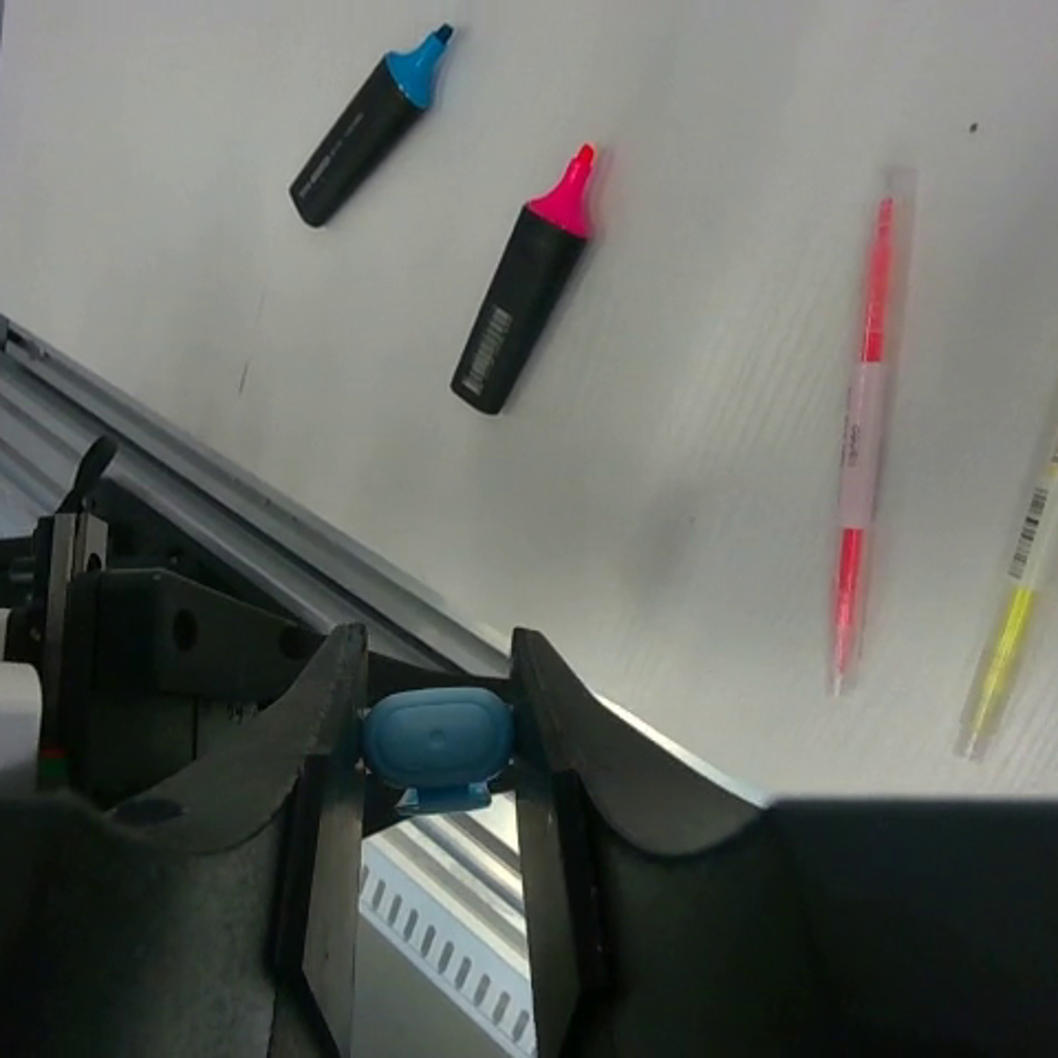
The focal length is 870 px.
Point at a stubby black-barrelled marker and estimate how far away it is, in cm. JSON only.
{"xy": [391, 100], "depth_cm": 32.9}
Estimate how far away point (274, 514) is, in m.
0.437
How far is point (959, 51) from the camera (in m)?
0.229
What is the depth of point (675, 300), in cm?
28.5
